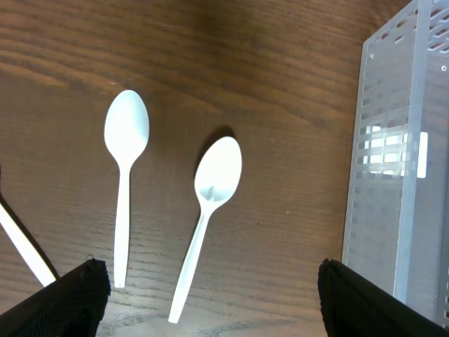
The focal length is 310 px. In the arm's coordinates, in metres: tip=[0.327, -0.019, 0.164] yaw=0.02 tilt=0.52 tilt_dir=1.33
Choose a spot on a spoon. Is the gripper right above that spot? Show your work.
Spoon: pixel (219, 169)
Going straight down, the gripper lands at: (179, 216)
Gap right in the picture ≈ 0.034 m
Gap up in the picture ≈ 0.041 m
Picture right, in the arm's axes = (cos(yaw), sin(yaw)) = (cos(0.02), sin(0.02)) = (1.000, 0.020)
Picture up, in the arm's axes = (-sin(yaw), cos(yaw)) = (-0.020, 1.000)
Move = gap right × picture right + gap up × picture up = 0.034 × (1.000, 0.020) + 0.041 × (-0.020, 1.000) = (0.033, 0.042) m
Target = tip + move = (0.327, -0.019) + (0.033, 0.042) = (0.360, 0.023) m
Length of the move = √(0.033² + 0.042²) = 0.053 m
Lined up (within 0.02 m)? 0.053 ≥ 0.02, so no
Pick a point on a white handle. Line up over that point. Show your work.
White handle: pixel (23, 244)
Going straight down, the gripper lands at: (179, 216)
Gap right in the picture ≈ -0.128 m
Gap up in the picture ≈ -0.022 m
Picture right, in the arm's axes = (cos(yaw), sin(yaw)) = (cos(0.02), sin(0.02)) = (1.000, 0.020)
Picture up, in the arm's axes = (-sin(yaw), cos(yaw)) = (-0.020, 1.000)
Move = gap right × picture right + gap up × picture up = -0.128 × (1.000, 0.020) + (-0.022) × (-0.020, 1.000) = (-0.128, -0.025) m
Target = tip + move = (0.327, -0.019) + (-0.128, -0.025) = (0.199, -0.044) m
Length of the move = √((-0.128)² + (-0.025)²) = 0.130 m
Lined up before moving (within 0.02 m)? 0.130 ≥ 0.02, so no
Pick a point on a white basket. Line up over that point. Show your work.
White basket: pixel (425, 244)
Going straight down, the gripper lands at: (179, 216)
Gap right in the picture ≈ 0.244 m
Gap up in the picture ≈ -0.030 m
Picture right, in the arm's axes = (cos(yaw), sin(yaw)) = (cos(0.02), sin(0.02)) = (1.000, 0.020)
Picture up, in the arm's axes = (-sin(yaw), cos(yaw)) = (-0.020, 1.000)
Move = gap right × picture right + gap up × picture up = 0.244 × (1.000, 0.020) + (-0.030) × (-0.020, 1.000) = (0.245, -0.025) m
Target = tip + move = (0.327, -0.019) + (0.245, -0.025) = (0.572, -0.044) m
Length of the move = √(0.245² + (-0.025)²) = 0.246 m
Lined up before moving (within 0.02 m)? 0.246 ≥ 0.02, so no
